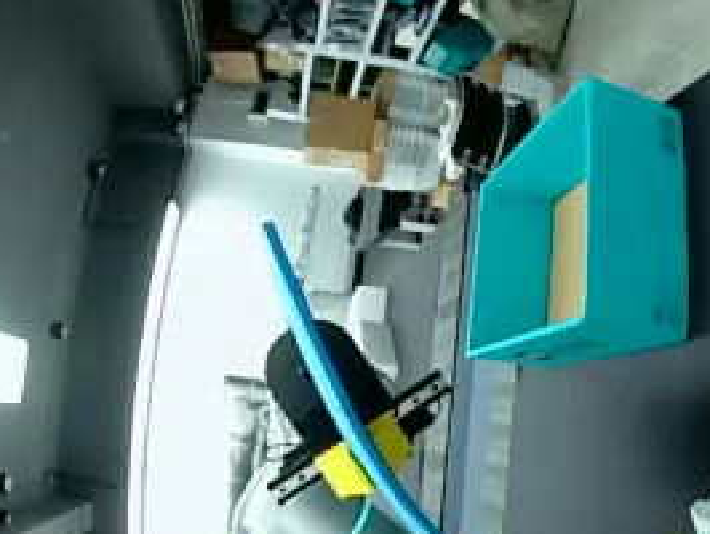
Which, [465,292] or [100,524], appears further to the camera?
[100,524]

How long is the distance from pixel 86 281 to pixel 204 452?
76.24 inches

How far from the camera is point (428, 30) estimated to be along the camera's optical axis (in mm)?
3690

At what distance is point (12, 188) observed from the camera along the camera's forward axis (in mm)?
3505

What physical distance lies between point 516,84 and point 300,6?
5.507ft

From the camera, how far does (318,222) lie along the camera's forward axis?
17.043 ft

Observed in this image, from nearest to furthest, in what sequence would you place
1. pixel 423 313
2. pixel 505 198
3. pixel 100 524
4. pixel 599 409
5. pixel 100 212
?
pixel 599 409 < pixel 505 198 < pixel 423 313 < pixel 100 524 < pixel 100 212

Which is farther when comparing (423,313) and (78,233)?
(78,233)

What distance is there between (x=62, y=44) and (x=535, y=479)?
4.42m

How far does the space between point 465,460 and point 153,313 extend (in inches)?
160.40

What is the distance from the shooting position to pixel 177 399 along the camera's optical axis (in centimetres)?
476.0

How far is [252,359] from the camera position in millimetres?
4875

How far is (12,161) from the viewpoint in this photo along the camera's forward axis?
343.1cm

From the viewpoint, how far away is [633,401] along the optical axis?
60.7 centimetres

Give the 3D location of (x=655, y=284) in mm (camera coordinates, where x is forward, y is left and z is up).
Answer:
(535, -316, -11)

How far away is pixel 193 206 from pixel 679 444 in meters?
5.14

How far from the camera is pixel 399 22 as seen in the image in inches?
148.65

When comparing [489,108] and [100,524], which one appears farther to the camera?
[100,524]

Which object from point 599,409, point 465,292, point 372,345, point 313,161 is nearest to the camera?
point 599,409

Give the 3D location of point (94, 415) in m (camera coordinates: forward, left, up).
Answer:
(4.648, 2.445, -1.229)

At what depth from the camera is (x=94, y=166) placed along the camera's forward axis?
15.943 feet

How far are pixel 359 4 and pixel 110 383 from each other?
3.73 meters

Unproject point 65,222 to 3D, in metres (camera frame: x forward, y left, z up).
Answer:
(4.517, 2.587, 0.471)
